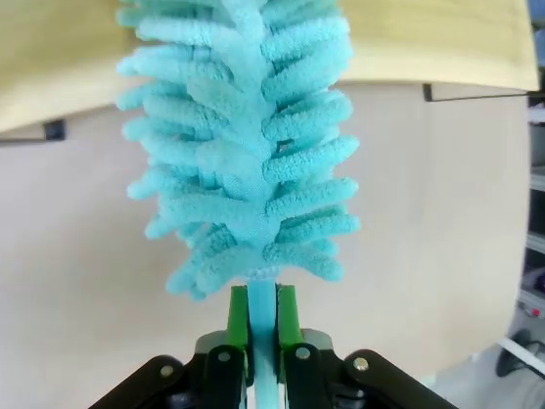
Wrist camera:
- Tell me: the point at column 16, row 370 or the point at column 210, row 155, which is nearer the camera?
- The point at column 210, row 155
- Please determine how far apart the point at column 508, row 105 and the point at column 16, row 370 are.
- 72.0 cm
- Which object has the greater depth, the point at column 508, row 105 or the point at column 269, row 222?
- The point at column 508, row 105
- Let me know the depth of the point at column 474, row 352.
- 49.2 cm
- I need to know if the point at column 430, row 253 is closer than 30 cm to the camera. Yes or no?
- No
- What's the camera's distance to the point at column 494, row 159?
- 42.2 cm
